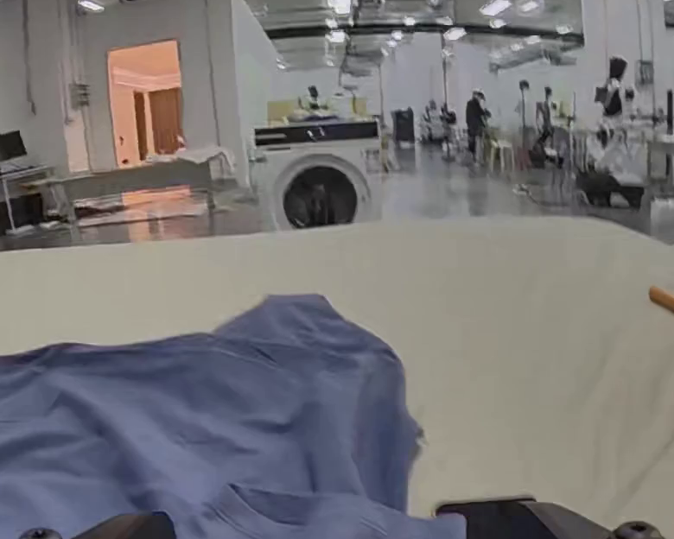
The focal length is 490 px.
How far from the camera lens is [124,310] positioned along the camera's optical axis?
69.3 centimetres

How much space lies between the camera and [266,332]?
530 mm

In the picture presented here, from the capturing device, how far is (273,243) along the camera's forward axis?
1.052 m

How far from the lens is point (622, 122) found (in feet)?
14.188

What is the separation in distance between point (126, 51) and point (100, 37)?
465mm

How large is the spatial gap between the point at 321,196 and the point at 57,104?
221.49 inches

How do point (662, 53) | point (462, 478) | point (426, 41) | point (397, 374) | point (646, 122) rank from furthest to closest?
point (426, 41)
point (662, 53)
point (646, 122)
point (397, 374)
point (462, 478)

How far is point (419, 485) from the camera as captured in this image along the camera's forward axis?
319mm

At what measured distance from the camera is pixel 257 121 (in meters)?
7.521

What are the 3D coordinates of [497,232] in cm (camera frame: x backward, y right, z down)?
(-103.4, 34.9, -8.2)

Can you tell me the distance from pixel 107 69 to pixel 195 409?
7.559 m

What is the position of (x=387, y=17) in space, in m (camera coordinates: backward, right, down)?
(-8.276, 0.906, -4.638)

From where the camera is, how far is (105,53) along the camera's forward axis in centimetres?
639.2

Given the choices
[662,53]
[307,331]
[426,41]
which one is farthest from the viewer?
[426,41]

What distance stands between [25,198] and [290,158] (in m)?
5.064

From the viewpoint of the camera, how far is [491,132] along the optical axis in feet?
26.704

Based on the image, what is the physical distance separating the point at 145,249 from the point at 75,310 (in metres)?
0.394

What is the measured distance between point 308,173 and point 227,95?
516.1cm

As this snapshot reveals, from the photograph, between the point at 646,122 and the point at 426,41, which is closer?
the point at 646,122

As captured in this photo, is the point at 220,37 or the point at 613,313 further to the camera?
the point at 220,37

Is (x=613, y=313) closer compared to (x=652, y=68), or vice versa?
(x=613, y=313)

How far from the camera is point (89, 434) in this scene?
14.91 inches

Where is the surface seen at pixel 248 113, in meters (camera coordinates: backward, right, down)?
(-7.190, -1.349, -2.382)
